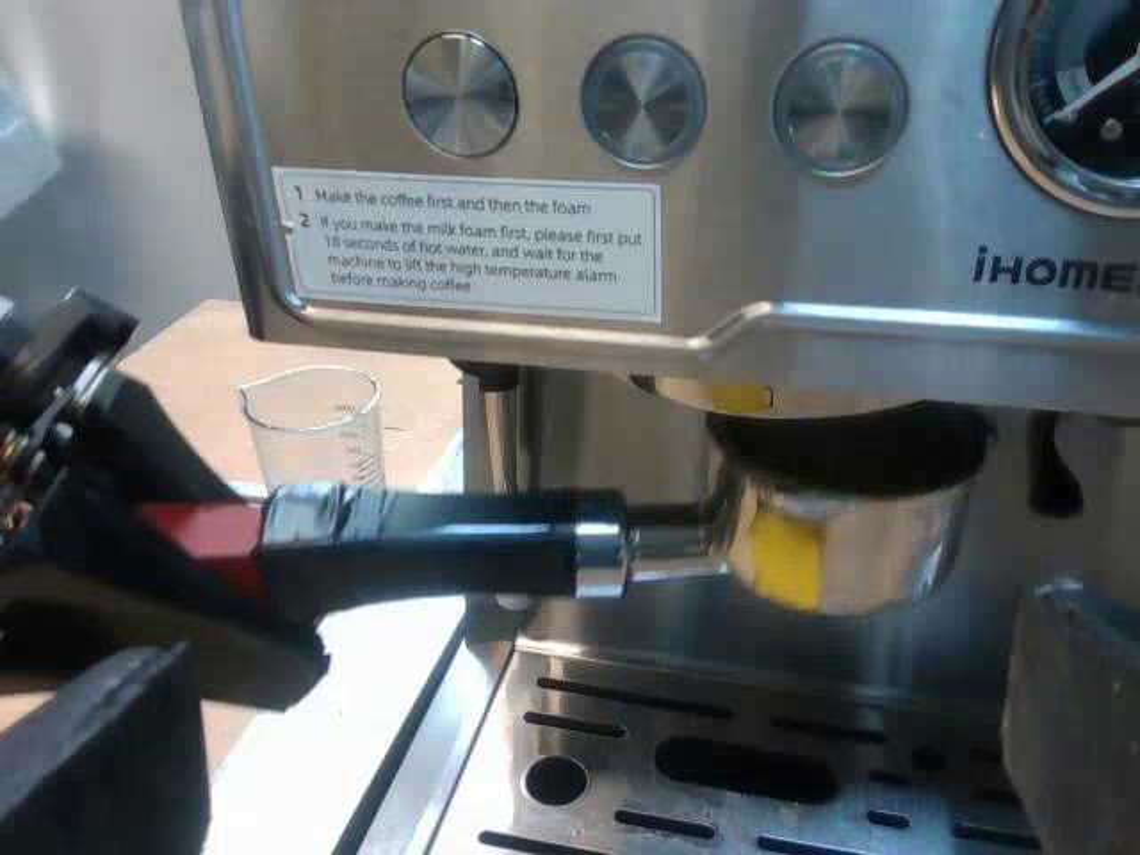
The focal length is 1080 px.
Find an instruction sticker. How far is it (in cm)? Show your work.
Location: (467, 244)
Edges: (283, 231), (660, 256)
Apparent span = √((660 − 283)² + (256 − 231)²) = 378 px
True span ≈ 7.0 cm
Depth = focal length × true span / apparent span = 1080 × 7.0 / 378 = 20.0 cm
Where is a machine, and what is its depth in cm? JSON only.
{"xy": [802, 268], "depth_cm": 18.2}
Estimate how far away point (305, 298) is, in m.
0.208
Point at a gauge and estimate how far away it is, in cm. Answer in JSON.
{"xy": [1078, 91], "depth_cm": 16.1}
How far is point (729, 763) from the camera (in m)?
0.335
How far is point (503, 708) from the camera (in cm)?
35.6
